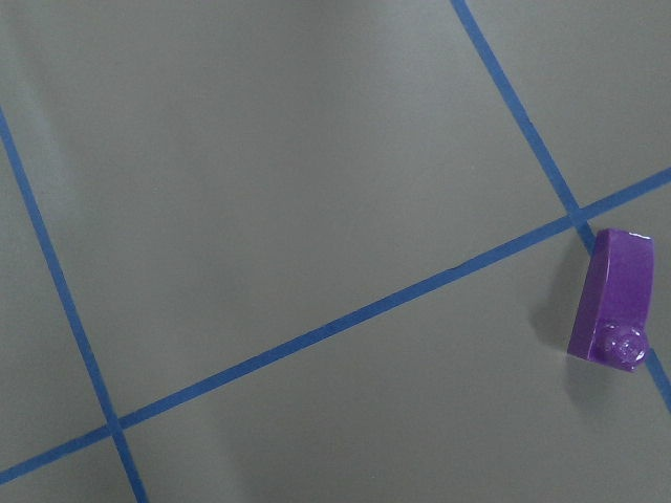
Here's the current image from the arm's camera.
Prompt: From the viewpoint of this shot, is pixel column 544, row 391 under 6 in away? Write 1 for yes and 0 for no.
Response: 0

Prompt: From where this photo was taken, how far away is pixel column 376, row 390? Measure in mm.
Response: About 374 mm

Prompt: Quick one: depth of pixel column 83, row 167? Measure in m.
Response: About 0.420 m

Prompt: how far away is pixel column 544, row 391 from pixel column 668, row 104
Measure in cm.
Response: About 23.4 cm

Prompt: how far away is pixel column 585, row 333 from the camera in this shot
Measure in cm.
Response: About 34.9 cm

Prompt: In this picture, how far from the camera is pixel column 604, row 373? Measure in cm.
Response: About 35.6 cm

